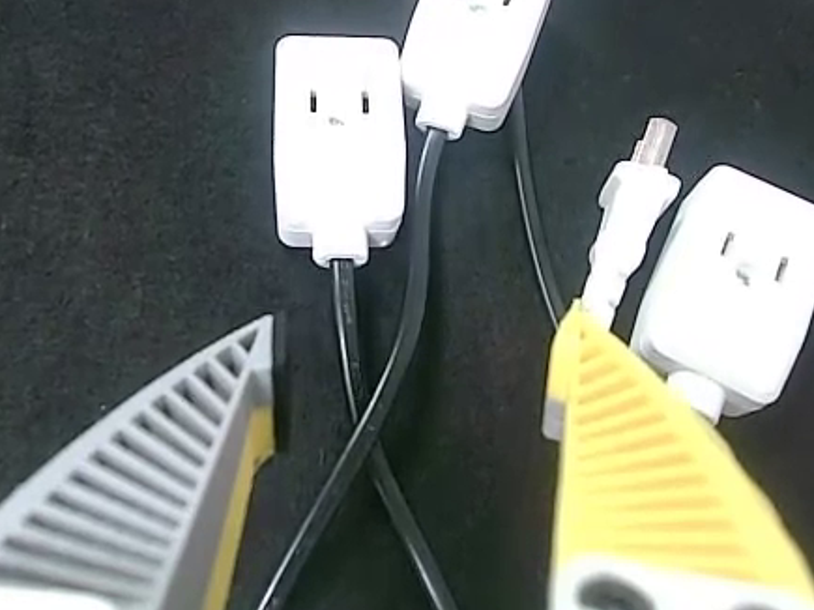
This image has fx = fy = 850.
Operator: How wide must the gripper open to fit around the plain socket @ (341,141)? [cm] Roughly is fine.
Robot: approximately 3cm
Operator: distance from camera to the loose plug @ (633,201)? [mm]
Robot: approximately 190mm
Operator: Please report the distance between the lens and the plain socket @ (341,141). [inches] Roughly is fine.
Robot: approximately 7in
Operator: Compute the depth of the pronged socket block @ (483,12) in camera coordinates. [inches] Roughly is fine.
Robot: approximately 8in
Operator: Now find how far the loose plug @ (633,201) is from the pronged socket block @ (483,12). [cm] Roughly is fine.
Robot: approximately 6cm
